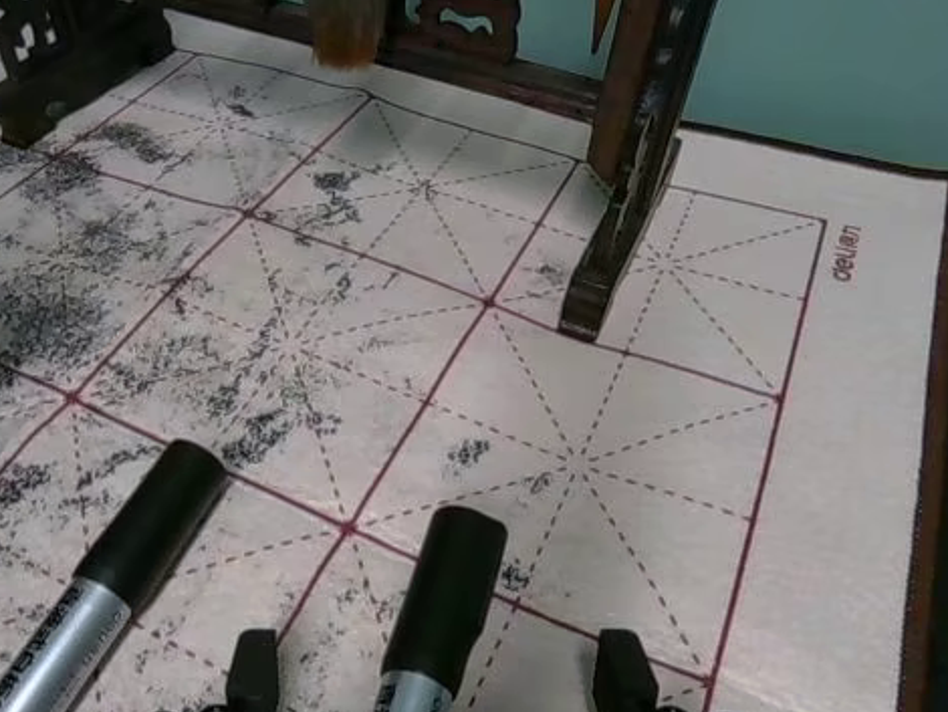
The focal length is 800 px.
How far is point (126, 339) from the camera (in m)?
0.267
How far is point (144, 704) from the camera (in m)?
0.191
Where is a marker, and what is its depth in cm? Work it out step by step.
Position in the image: (130, 563)
Endpoints: (17, 660), (73, 700)
Span in the image = sqrt((73 - 17)**2 + (700 - 660)**2) = 69 px
True span ~ 1.6 cm
Distance = focal length * true span / span in the image = 800 * 1.6 / 69 = 18.6 cm
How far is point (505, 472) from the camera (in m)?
0.234
